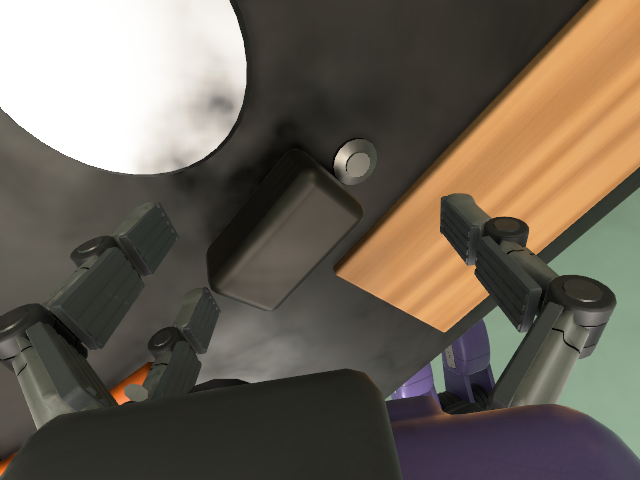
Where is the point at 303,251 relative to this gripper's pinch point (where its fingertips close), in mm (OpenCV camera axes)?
(-6, 7, 12)

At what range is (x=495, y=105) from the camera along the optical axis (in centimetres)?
19.5

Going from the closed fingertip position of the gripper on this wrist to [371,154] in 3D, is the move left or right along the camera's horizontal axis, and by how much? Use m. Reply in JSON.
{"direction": "right", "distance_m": 0.036}

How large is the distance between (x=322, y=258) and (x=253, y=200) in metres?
0.051

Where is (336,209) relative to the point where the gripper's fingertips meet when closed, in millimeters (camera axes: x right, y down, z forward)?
(12, -15, 3)

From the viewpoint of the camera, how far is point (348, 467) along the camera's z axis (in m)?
0.019

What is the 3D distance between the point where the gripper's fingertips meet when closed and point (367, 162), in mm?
66

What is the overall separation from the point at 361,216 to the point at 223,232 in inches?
3.19

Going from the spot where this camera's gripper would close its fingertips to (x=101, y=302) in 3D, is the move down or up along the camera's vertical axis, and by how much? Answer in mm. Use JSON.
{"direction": "down", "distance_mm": 21}

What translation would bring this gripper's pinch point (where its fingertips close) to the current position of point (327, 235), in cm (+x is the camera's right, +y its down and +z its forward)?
(0.8, -0.2, 1.1)

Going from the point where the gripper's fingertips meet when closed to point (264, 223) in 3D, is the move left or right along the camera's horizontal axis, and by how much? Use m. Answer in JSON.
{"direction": "left", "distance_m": 0.024}

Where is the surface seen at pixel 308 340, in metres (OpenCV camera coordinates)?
(-0.011, 0.095, 0.284)

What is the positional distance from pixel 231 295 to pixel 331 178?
0.084 m

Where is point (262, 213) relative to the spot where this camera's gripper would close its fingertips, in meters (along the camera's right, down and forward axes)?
(-0.026, -0.013, -0.001)

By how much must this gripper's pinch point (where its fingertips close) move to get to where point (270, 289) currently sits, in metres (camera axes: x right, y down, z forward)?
(-0.025, 0.029, 0.020)

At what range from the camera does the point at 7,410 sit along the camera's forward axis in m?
0.209

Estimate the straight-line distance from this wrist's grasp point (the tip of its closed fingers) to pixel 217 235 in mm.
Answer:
69

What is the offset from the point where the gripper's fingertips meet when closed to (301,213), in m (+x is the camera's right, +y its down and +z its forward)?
(-0.006, -0.013, -0.003)

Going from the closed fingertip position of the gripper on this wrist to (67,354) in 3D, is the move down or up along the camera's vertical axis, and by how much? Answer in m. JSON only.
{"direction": "down", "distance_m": 0.027}

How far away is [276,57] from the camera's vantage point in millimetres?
144
